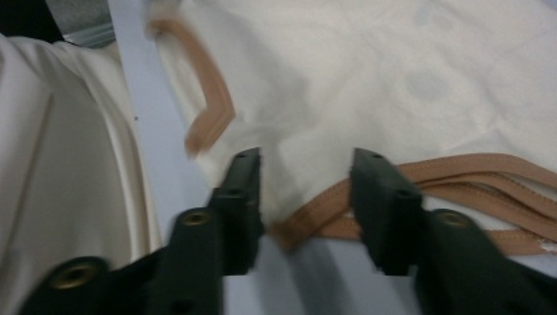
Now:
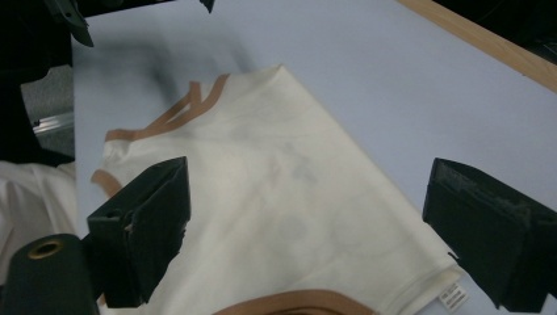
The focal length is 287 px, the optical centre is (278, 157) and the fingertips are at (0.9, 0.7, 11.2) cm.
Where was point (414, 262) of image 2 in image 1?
out of view
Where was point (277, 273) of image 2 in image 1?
[420, 137]
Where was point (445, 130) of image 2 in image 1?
out of view
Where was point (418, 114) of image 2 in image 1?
out of view
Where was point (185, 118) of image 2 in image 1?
out of view
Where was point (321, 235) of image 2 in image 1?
[472, 92]
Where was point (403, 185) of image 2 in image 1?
out of view
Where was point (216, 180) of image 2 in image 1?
[306, 31]
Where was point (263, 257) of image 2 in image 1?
[395, 119]
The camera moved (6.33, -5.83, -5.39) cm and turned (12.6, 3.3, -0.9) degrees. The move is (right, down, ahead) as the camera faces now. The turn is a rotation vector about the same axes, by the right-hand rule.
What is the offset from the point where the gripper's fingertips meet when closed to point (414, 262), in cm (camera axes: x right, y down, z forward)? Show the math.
Same point in image 1: out of view, so can't triangulate
Depth ≈ 20.3 cm
Right of the camera ≈ 9.8 cm
Down from the camera ≈ 7.6 cm
From the fingertips = (right, down, depth) - fingertips = (9.8, 7.6, 20.3) - (0.9, 0.7, 11.2) = (8.9, 6.9, 9.1) cm
Between the fingers? no
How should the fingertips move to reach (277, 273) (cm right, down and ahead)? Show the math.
Same point in image 1: (420, 137)
Lens distortion: small
Corrected for the turn = (420, 137) rotated by (-12.6, -3.3, 0.9) degrees = (401, 202)
Parallax in x = 401 - 277 = 124 px
Pixels from centre = 401 - 278 = 123 px
Depth = (focal length · move right - pixels from centre · move ahead) / parallax = (287 · 6.33 - 123 · (-5.39)) / 124 = (1816.71 - (-662.97)) / 124 = 2479.68 / 124 = 20.0 cm
Right of the camera = (x - centre x) · depth / focal length = (277 - 278) · 20.0 / 287 = -0.1 cm
Down from the camera = (y - centre y) · depth / focal length = (273 - 157) · 20.0 / 287 = 8.1 cm
From the fingertips = (right, down, depth) - fingertips = (-0.1, 8.1, 20.0) - (0.9, 0.7, 11.2) = (-1.0, 7.4, 8.8) cm
Between the fingers? no
